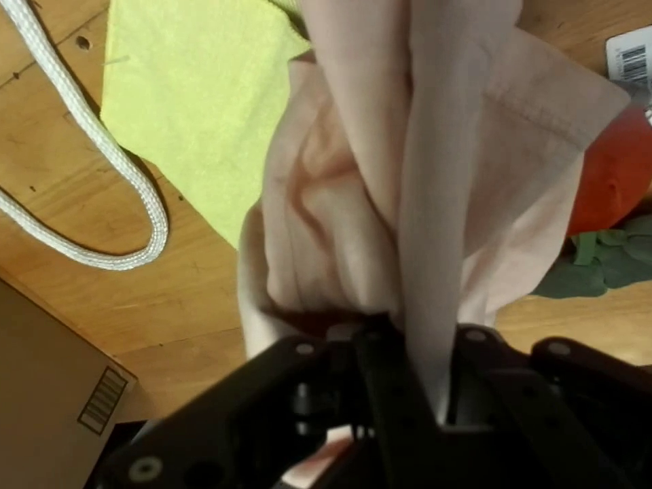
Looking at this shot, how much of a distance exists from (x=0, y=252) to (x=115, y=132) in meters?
0.259

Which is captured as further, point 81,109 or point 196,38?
point 81,109

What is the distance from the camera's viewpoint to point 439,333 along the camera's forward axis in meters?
0.127

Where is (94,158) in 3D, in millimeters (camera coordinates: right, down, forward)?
(-189, -70, 401)

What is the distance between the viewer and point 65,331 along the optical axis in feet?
1.943

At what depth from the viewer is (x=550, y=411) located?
0.306 feet

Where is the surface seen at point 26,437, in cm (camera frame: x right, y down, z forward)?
(-32.1, 20.7, 52.0)

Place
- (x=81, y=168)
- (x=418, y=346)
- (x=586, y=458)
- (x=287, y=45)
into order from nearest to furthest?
1. (x=586, y=458)
2. (x=418, y=346)
3. (x=287, y=45)
4. (x=81, y=168)

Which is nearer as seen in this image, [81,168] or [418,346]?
[418,346]

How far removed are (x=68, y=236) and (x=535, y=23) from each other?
0.433 metres

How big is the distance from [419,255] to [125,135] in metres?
0.311

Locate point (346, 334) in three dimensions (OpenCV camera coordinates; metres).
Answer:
(0.006, 0.026, 0.142)

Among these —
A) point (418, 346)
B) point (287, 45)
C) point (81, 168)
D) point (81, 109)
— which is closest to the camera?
point (418, 346)

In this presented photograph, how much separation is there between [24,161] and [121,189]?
0.088m

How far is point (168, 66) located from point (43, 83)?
0.122 m

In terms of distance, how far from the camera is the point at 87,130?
362 mm

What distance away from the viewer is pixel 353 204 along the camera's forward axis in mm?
137

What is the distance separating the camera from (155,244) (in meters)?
0.447

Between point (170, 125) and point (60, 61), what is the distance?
8.7 centimetres

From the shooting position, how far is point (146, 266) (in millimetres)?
488

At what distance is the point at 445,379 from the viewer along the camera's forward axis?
12.9cm

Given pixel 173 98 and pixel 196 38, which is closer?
pixel 196 38

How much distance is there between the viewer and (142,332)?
0.575m
